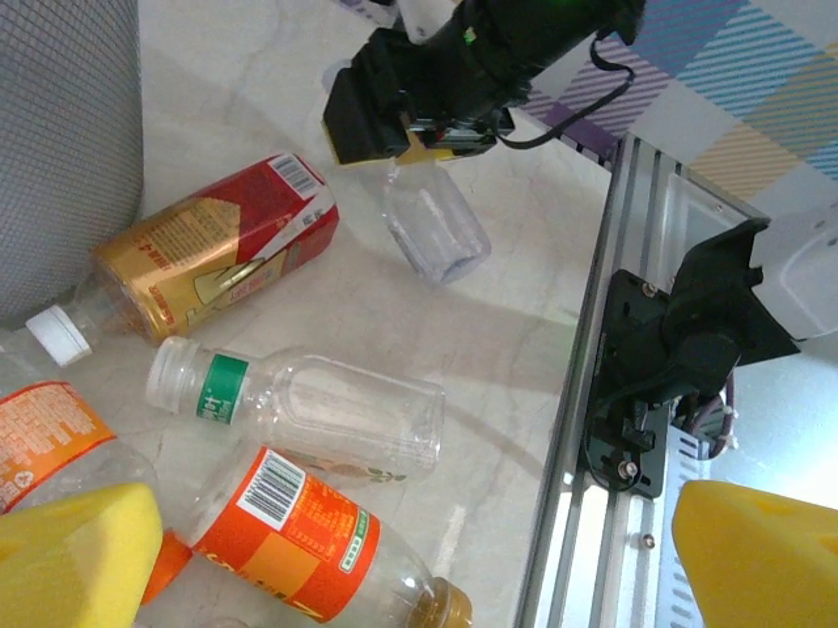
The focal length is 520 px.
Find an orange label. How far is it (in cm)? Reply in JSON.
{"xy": [301, 542], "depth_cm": 23.9}
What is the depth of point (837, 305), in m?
0.279
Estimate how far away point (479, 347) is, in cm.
39.9
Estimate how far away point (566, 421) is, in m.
0.397
